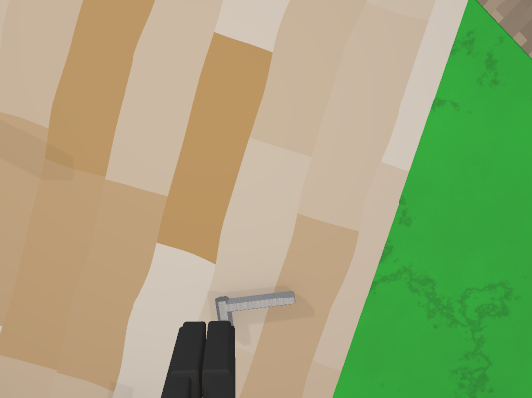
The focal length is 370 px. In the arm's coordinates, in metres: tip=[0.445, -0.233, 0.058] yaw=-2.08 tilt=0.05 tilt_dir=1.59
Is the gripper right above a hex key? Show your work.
Hex key: pixel (251, 303)
Where the gripper would land: (224, 247)
Offset right in the picture ≈ 0.016 m
Offset up in the picture ≈ -0.032 m
Picture right, in the arm's axes = (cos(yaw), sin(yaw)) = (cos(-2.08), sin(-2.08)) = (-0.487, -0.873)
Picture up, in the arm's axes = (-sin(yaw), cos(yaw)) = (0.873, -0.487)
Move = offset right · picture right + offset up · picture up = 0.016 · (-0.487, -0.873) + (-0.032) · (0.873, -0.487) = (-0.036, 0.002) m
Goal = tip + move = (0.445, -0.233) + (-0.036, 0.002) = (0.409, -0.231) m
Length of the move = √((-0.036)² + 0.002²) = 0.036 m
Lined up (within 0.02 m)? 0.036 ≥ 0.02, so no
